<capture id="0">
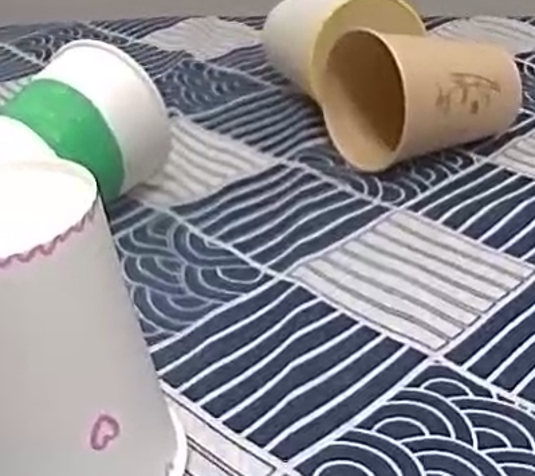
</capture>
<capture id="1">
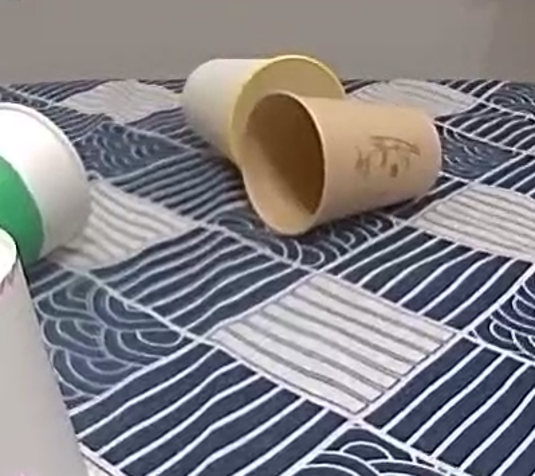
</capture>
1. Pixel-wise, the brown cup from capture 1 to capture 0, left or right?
right
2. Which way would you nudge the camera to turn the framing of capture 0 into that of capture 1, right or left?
right
